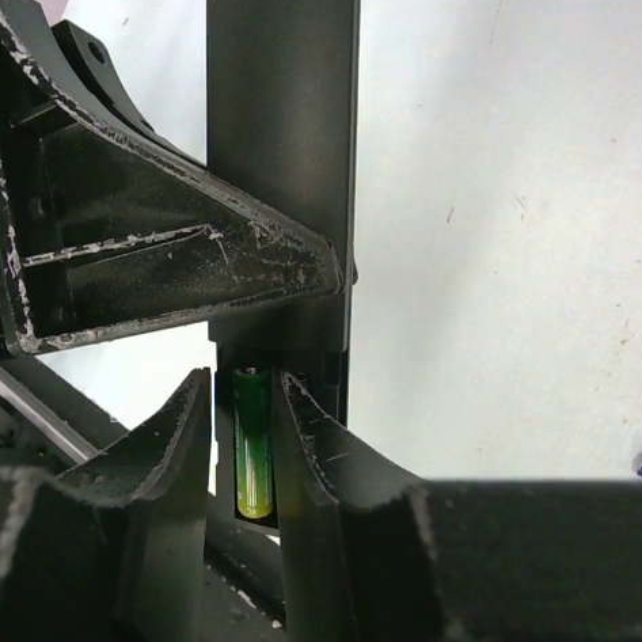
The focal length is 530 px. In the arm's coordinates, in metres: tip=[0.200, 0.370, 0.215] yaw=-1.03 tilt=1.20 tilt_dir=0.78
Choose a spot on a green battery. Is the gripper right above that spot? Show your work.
Green battery: at (253, 444)
Going straight down, the gripper lands at: (240, 381)
Error right in the image: about 0.004 m
Error up in the image: about -0.017 m
Image right, in the arm's axes = (cos(yaw), sin(yaw)) = (cos(-1.03), sin(-1.03)) = (0.515, -0.857)
Image up, in the arm's axes = (-sin(yaw), cos(yaw)) = (0.857, 0.515)
Move = error right * image right + error up * image up = 0.004 * (0.515, -0.857) + (-0.017) * (0.857, 0.515) = (-0.013, -0.012) m
Target = tip + move = (0.200, 0.370) + (-0.013, -0.012) = (0.187, 0.358) m
Length of the move = sqrt((-0.013)^2 + (-0.012)^2) = 0.018 m
Lined up (within 0.02 m)? 0.018 < 0.02, so yes
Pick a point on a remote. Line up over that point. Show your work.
Remote: at (282, 155)
Going straight down, the gripper lands at: (240, 381)
Error right in the image: about 0.025 m
Error up in the image: about 0.053 m
Image right, in the arm's axes = (cos(yaw), sin(yaw)) = (cos(-1.03), sin(-1.03)) = (0.515, -0.857)
Image up, in the arm's axes = (-sin(yaw), cos(yaw)) = (0.857, 0.515)
Move = error right * image right + error up * image up = 0.025 * (0.515, -0.857) + 0.053 * (0.857, 0.515) = (0.058, 0.006) m
Target = tip + move = (0.200, 0.370) + (0.058, 0.006) = (0.258, 0.376) m
Length of the move = sqrt(0.058^2 + 0.006^2) = 0.058 m
Lined up to begin with (within 0.02 m)? 0.058 >= 0.02, so no
